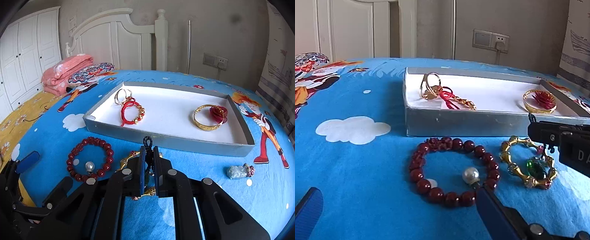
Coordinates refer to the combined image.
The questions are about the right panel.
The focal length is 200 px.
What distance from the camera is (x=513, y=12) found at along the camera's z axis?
0.80 m

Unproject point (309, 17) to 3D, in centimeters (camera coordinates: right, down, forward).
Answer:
(-67.8, -58.5, 77.5)

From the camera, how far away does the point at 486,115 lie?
0.21 meters

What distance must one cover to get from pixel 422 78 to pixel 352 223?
276mm

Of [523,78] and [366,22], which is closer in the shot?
[523,78]

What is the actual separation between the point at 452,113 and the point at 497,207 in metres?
0.12

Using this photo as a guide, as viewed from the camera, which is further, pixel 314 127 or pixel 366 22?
pixel 366 22

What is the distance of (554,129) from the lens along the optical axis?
15.0cm

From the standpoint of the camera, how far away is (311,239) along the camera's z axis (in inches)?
3.45

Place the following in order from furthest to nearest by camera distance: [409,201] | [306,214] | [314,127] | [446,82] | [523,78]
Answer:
[523,78], [446,82], [314,127], [409,201], [306,214]

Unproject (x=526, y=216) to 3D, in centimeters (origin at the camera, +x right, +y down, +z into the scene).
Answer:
(7.0, 7.1, 13.1)

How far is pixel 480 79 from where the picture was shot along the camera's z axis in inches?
14.45

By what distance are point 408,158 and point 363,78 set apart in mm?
261

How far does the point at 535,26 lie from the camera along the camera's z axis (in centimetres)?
81.6

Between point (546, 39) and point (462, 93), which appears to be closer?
point (462, 93)

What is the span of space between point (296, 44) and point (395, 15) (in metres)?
0.62

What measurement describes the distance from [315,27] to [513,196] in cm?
112.7

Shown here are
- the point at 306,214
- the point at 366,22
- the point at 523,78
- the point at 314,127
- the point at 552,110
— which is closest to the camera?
the point at 306,214

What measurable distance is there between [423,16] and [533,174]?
872 mm

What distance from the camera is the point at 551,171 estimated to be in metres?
0.17

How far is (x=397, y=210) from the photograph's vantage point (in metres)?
0.12

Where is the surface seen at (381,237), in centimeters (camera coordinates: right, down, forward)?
(-3.5, 7.4, 10.3)

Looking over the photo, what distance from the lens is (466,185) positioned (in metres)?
0.15
